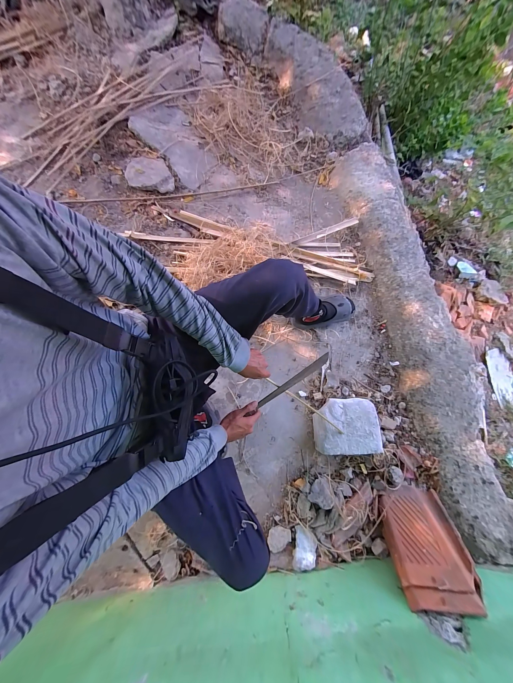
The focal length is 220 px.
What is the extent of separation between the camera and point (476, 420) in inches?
35.79

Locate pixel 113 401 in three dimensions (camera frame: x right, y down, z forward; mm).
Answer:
(-273, 114, 427)

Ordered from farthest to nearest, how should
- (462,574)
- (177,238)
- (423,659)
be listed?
(177,238) > (462,574) > (423,659)

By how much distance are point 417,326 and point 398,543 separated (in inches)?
31.29

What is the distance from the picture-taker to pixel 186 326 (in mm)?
497

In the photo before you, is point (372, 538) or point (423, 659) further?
point (372, 538)

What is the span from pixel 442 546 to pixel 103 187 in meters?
1.965

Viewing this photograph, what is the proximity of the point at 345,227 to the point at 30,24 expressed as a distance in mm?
2196

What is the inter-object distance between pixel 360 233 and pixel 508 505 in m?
1.225

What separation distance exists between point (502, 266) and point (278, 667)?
2.452 metres

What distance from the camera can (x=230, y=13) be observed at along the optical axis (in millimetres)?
1295

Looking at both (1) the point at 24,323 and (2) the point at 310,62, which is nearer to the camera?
(1) the point at 24,323

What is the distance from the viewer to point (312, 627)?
23.15 inches

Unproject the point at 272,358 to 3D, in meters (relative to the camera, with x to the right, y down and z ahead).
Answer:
(0.071, 0.076, 0.982)

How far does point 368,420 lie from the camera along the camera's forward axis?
84.5 cm

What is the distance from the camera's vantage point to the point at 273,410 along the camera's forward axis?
3.086 feet

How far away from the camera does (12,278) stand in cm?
22.4

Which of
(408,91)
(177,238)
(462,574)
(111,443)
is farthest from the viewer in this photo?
(408,91)

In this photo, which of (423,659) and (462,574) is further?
(462,574)

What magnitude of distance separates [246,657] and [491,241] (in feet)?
8.682

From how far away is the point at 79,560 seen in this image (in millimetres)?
286

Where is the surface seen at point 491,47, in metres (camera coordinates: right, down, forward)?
(1.280, -1.601, 1.221)

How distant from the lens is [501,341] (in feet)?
5.016
